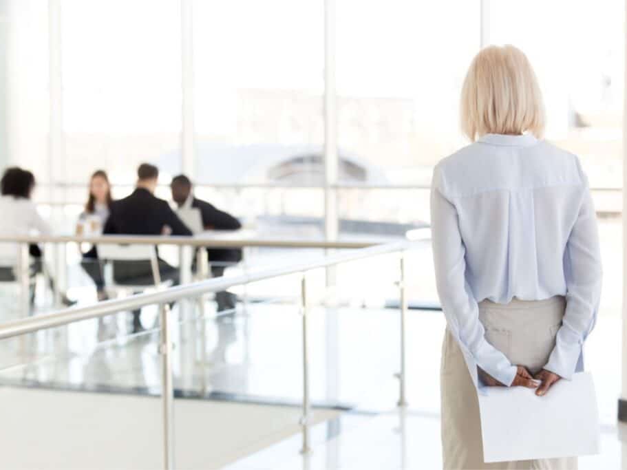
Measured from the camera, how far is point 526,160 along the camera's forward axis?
2.42m

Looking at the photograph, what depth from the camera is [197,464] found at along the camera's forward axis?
397 centimetres

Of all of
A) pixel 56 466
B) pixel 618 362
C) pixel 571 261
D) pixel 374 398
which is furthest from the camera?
pixel 618 362

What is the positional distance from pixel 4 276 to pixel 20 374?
159 inches

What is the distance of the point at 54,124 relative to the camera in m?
11.1

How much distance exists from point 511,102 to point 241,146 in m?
7.92

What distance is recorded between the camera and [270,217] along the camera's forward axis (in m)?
10.2

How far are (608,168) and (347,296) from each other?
173 inches

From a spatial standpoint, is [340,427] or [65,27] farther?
[65,27]

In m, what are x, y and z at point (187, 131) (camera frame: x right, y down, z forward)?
(-1.17, -0.96, 10.35)

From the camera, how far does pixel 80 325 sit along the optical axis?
223 inches

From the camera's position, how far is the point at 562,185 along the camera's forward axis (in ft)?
7.90

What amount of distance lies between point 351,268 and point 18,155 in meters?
6.90

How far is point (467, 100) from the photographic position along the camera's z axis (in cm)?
249

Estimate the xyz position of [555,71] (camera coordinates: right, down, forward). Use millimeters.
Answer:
(1958, -1324, 8980)

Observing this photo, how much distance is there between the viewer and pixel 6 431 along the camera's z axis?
121 inches

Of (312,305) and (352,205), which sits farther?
(352,205)

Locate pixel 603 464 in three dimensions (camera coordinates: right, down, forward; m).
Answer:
(1.16, 0.92, 4.45)

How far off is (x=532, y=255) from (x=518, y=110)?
32 centimetres

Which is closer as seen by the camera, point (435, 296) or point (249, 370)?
point (249, 370)

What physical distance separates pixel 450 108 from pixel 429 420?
485cm

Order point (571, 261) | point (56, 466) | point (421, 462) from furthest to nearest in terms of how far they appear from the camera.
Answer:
point (421, 462) → point (56, 466) → point (571, 261)

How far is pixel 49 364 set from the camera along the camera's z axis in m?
4.15
